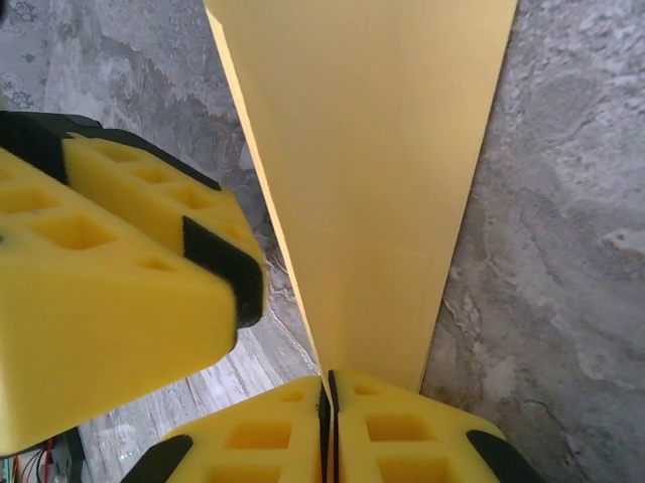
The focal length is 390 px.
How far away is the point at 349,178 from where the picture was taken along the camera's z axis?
0.260ft

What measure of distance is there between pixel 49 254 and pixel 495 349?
80 millimetres

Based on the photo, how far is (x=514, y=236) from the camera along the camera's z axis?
75 millimetres

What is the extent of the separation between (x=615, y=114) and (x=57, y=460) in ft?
1.642

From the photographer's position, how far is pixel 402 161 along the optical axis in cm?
7.7

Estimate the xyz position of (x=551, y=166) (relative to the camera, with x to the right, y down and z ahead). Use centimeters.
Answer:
(4.1, -1.4, 7.0)

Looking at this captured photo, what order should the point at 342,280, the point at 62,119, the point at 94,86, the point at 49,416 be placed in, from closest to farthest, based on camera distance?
the point at 49,416
the point at 342,280
the point at 62,119
the point at 94,86

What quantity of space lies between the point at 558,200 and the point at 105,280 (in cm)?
7.7

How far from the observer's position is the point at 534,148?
0.072m

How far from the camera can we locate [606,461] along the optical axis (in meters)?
0.064

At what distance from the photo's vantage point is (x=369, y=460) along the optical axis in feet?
0.183

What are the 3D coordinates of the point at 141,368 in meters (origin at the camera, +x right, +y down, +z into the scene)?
(-0.032, 0.022, 0.068)

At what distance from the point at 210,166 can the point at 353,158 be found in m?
0.105

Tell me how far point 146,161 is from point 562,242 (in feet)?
0.322

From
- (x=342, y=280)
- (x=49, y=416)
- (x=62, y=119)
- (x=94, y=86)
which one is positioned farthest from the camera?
(x=94, y=86)

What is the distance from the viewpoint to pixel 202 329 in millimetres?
71

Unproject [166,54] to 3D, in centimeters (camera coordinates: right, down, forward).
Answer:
(-8.2, -9.8, 20.3)

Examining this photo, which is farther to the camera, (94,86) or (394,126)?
(94,86)

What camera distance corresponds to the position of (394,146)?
0.250ft

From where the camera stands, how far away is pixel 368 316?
85 millimetres

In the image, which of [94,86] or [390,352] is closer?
[390,352]

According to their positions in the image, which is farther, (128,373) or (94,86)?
(94,86)

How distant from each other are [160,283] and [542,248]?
67 millimetres
